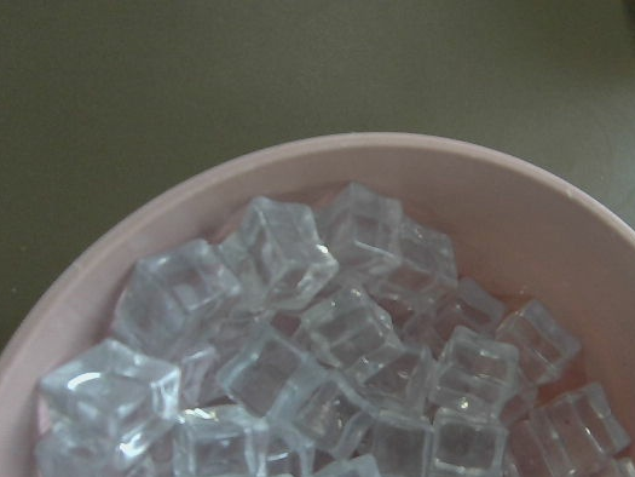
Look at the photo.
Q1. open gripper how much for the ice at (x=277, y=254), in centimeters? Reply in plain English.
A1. The real-world width of the ice at (x=277, y=254) is close to 2.5 centimeters.

